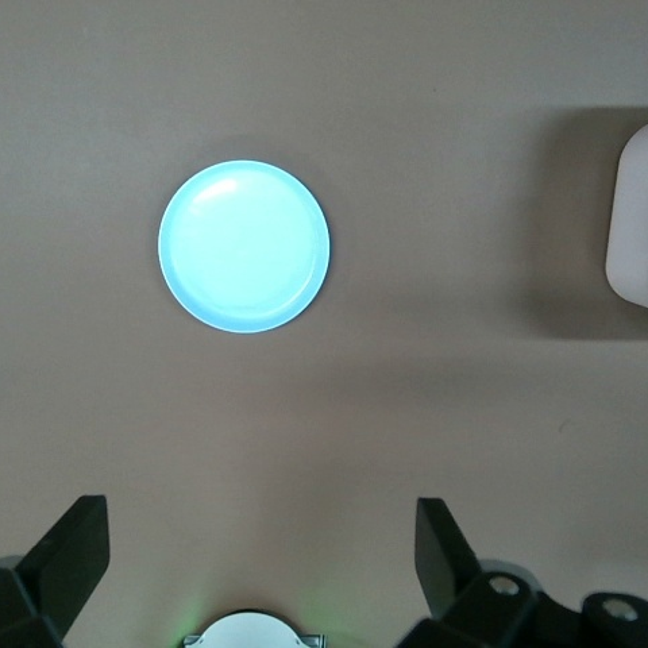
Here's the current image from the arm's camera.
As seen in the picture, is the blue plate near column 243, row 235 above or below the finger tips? above
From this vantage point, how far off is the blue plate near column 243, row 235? 57.9 centimeters
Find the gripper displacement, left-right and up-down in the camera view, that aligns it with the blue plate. left by 4.7 centimeters and up by 12.9 centimeters
